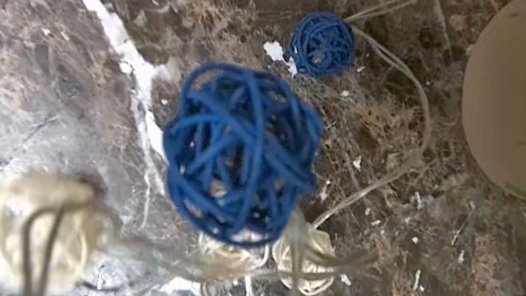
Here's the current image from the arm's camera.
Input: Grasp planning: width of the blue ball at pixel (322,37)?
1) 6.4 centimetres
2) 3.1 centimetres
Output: 2
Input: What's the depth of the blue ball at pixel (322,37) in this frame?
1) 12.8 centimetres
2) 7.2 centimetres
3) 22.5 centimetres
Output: 3
